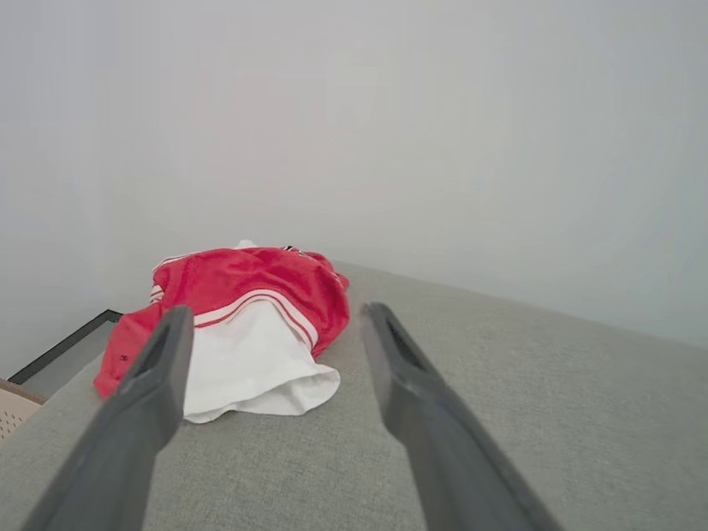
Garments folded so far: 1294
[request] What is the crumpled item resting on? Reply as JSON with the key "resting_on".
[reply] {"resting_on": "a flat grey surface"}
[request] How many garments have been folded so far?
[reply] So far, 1294 garments have been folded.
[request] Out of the spot seen at (246, 279) and the surface at (182, 514), which one is the farther away?
[reply] The spot seen at (246, 279)
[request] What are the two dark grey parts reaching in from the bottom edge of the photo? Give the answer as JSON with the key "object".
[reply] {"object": "gripper fingers"}
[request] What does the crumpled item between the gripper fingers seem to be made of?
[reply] Soft fabric
